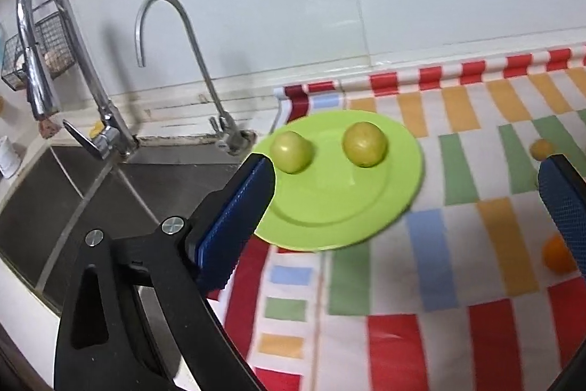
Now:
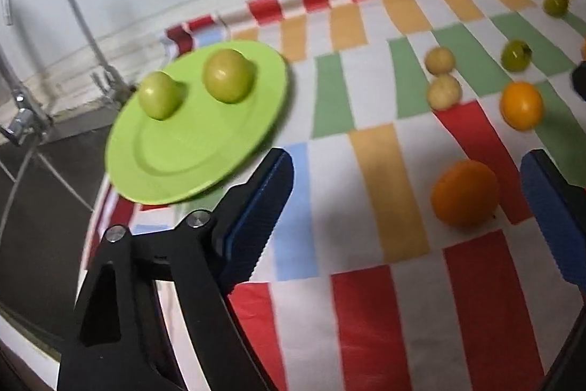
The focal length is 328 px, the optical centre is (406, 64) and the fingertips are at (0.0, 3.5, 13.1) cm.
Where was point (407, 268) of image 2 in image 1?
[523, 300]
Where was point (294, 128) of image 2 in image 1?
[429, 196]
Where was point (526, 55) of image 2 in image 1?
out of view
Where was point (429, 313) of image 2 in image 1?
[537, 333]
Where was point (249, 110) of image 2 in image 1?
[387, 177]
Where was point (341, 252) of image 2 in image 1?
[475, 290]
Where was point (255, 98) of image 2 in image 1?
[391, 166]
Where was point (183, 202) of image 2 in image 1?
[327, 249]
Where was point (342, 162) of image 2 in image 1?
[471, 224]
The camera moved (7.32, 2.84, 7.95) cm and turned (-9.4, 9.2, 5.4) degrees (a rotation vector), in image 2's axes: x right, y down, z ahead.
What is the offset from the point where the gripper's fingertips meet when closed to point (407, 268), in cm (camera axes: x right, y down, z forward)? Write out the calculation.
Match in image 1: (523, 300)
Lens distortion: too large to triangulate
Depth by eye ≈ 16.1 cm
Right of the camera ≈ 0.1 cm
Down from the camera ≈ 11.6 cm
Offset = (right, down, depth) - fingertips = (0.1, 11.6, 16.1) - (0.0, 3.5, 13.1) = (0.1, 8.1, 3.0) cm
Is that point where the fingertips would close? no
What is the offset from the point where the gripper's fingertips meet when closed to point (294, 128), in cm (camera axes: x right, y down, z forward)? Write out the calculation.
Match in image 1: (429, 196)
Lens distortion: too large to triangulate
Depth by eye ≈ 25.9 cm
Right of the camera ≈ -9.3 cm
Down from the camera ≈ 5.3 cm
Offset = (right, down, depth) - fingertips = (-9.3, 5.3, 25.9) - (0.0, 3.5, 13.1) = (-9.3, 1.8, 12.8) cm
Is that point where the fingertips would close? no
